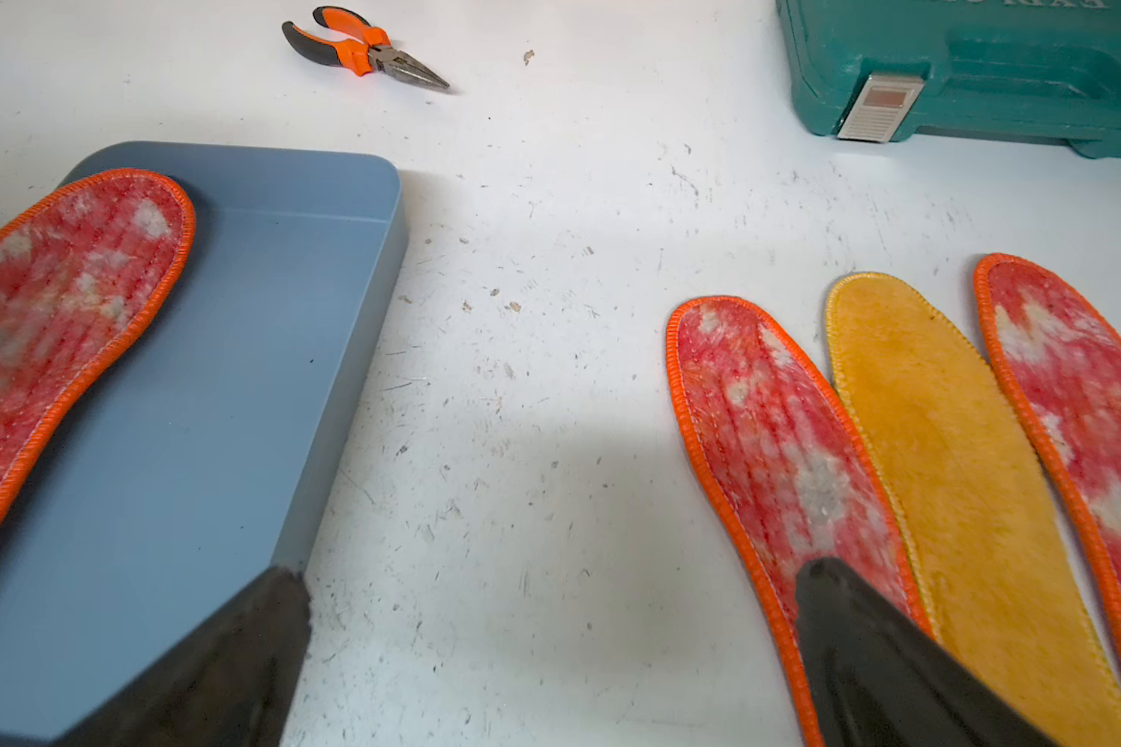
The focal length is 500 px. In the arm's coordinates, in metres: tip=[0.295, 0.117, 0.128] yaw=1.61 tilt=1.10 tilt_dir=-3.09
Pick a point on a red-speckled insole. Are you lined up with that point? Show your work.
Red-speckled insole: at (54, 295)
Going straight down, the gripper lands at: (553, 652)
Gap right in the image: about -0.254 m
Gap up in the image: about 0.140 m
Image right, in the arm's axes = (cos(yaw), sin(yaw)) = (cos(1.61), sin(1.61)) = (-0.039, 0.999)
Image up, in the arm's axes = (-sin(yaw), cos(yaw)) = (-0.999, -0.039)
Move = gap right * image right + gap up * image up = -0.254 * (-0.039, 0.999) + 0.140 * (-0.999, -0.039) = (-0.130, -0.259) m
Target = tip + move = (0.295, 0.117) + (-0.130, -0.259) = (0.165, -0.142) m
Distance to move = sqrt((-0.130)^2 + (-0.259)^2) = 0.290 m
Lined up (within 0.02 m)? 0.290 >= 0.02, so no
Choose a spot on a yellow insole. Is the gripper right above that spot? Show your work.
Yellow insole: at (954, 458)
Going straight down, the gripper lands at: (553, 652)
Gap right in the image: about 0.177 m
Gap up in the image: about 0.068 m
Image right, in the arm's axes = (cos(yaw), sin(yaw)) = (cos(1.61), sin(1.61)) = (-0.039, 0.999)
Image up, in the arm's axes = (-sin(yaw), cos(yaw)) = (-0.999, -0.039)
Move = gap right * image right + gap up * image up = 0.177 * (-0.039, 0.999) + 0.068 * (-0.999, -0.039) = (-0.075, 0.174) m
Target = tip + move = (0.295, 0.117) + (-0.075, 0.174) = (0.220, 0.291) m
Distance to move = sqrt((-0.075)^2 + 0.174^2) = 0.189 m
Lined up (within 0.02 m)? 0.189 >= 0.02, so no
